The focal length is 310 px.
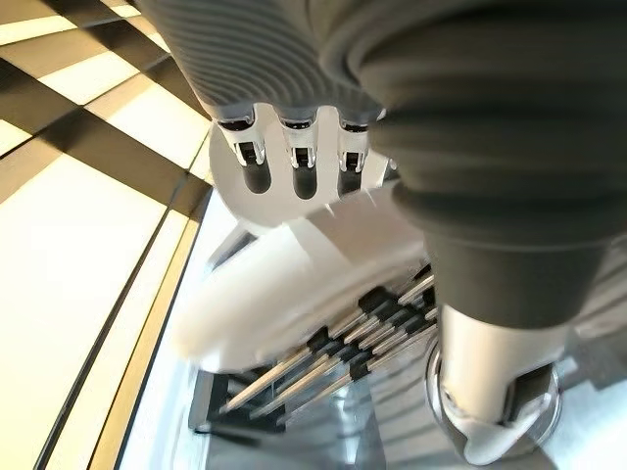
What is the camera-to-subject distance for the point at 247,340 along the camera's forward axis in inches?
6.22

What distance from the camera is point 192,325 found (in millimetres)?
156

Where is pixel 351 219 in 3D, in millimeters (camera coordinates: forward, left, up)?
(151, -15, 16)

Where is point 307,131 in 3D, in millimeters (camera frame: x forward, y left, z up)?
(141, 6, 56)

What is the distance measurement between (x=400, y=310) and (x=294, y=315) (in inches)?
2.65

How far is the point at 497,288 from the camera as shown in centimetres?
6.4

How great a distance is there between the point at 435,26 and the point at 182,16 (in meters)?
0.05

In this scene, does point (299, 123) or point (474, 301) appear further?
point (299, 123)

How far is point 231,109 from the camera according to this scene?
101mm

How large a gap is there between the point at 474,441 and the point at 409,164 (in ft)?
0.27

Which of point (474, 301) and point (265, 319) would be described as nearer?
point (474, 301)

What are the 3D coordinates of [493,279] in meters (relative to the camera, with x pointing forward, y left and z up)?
(0.064, -0.036, -0.006)

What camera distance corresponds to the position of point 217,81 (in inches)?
3.35

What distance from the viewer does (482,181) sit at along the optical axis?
0.178 feet

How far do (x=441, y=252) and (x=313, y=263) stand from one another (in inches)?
3.35

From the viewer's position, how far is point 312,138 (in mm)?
147

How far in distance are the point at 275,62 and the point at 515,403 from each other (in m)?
0.10

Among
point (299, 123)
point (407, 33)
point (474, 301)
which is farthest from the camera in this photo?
point (299, 123)

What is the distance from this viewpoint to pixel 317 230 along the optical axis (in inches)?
5.92

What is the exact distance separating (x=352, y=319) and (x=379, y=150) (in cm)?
13.1

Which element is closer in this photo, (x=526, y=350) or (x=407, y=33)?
(x=407, y=33)

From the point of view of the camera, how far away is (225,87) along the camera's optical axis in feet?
0.29

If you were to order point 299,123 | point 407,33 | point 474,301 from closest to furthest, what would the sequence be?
1. point 407,33
2. point 474,301
3. point 299,123
